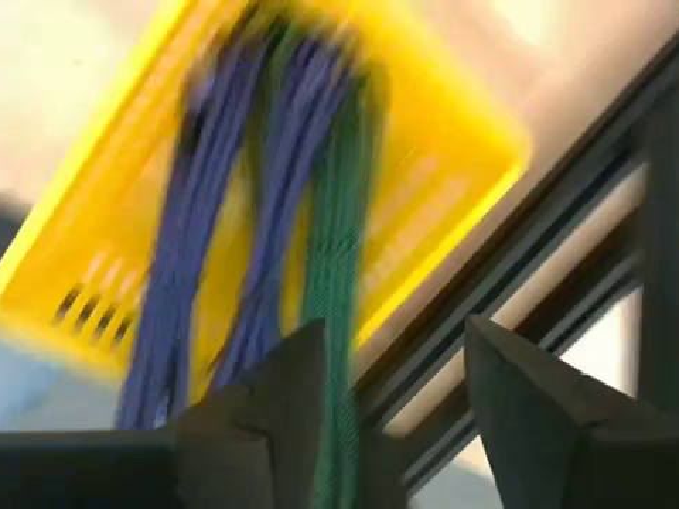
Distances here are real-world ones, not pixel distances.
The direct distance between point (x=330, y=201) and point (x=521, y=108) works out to 4.3in.
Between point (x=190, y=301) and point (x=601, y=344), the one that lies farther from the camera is point (x=601, y=344).
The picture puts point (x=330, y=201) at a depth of 6.3in.
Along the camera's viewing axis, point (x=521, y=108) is 8.2in out.
